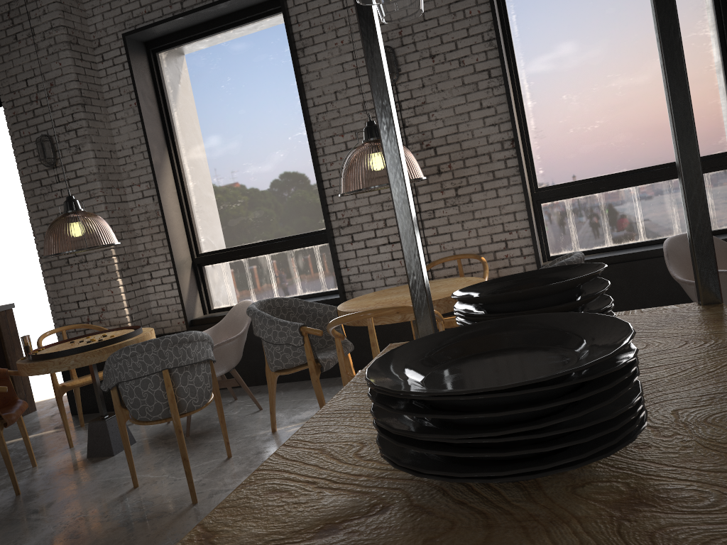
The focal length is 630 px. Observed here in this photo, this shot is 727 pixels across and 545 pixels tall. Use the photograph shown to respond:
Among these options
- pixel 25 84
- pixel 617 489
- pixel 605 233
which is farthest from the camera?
pixel 25 84

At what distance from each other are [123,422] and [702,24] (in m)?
4.77

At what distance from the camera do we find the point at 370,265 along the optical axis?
5.27 m

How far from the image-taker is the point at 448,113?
16.1ft

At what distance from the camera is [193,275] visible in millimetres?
6028

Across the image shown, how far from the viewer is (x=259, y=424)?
179 inches

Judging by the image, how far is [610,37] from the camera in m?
4.75

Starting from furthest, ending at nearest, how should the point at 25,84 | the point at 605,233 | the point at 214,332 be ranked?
1. the point at 25,84
2. the point at 214,332
3. the point at 605,233

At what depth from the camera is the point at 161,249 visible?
19.4ft

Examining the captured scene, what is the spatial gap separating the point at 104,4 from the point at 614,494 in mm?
6318

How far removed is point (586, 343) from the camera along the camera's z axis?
72cm

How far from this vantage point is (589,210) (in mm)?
4957

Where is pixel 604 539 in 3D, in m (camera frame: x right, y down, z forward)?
(0.20, 0.23, 0.52)

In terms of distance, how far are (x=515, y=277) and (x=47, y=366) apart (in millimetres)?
3829

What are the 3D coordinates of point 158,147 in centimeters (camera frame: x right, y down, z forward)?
(-190, -104, 584)

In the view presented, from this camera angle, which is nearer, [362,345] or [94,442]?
[94,442]

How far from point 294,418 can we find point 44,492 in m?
1.66

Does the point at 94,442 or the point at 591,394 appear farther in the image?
the point at 94,442

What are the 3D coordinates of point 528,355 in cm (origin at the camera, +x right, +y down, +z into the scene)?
(20, 12, 76)

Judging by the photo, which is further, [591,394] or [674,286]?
[674,286]

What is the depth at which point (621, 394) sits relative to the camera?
2.02ft

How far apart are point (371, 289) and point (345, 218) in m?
0.63

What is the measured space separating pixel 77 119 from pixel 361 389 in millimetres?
5342
